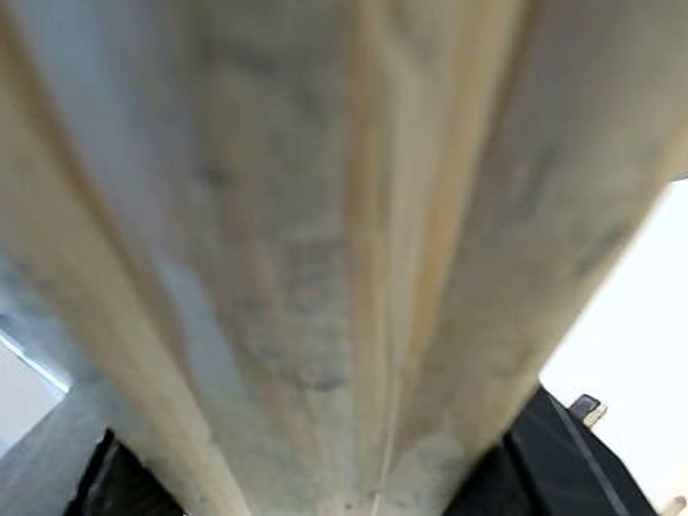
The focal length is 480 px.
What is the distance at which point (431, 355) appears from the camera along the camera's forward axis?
52 millimetres

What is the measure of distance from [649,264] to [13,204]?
1.988ft

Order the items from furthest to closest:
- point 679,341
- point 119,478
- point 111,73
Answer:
point 679,341
point 119,478
point 111,73

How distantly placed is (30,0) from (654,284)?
22.83 inches

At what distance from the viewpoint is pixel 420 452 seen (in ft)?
0.20

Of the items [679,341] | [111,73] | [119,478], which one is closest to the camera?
[111,73]

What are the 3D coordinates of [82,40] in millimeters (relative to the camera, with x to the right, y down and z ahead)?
(-18, -15, 33)

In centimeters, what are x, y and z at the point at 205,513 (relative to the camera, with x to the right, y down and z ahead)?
(-2.1, 4.0, 7.1)

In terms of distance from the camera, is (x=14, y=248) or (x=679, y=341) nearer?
(x=14, y=248)

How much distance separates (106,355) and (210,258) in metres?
0.02

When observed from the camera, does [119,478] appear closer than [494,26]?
No

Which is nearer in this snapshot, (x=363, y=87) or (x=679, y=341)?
(x=363, y=87)

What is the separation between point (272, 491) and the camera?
0.06 m

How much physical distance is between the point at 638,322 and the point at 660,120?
51.8 cm

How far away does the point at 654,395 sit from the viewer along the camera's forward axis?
0.41 metres

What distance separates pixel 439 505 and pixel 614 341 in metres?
0.49

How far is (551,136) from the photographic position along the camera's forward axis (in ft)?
0.13

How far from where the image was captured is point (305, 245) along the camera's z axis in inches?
1.62

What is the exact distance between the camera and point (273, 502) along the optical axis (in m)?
0.07

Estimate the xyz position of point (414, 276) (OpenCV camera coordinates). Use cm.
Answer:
(0.6, 0.2, 4.5)

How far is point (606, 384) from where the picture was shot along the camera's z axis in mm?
456

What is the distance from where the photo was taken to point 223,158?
0.120 ft
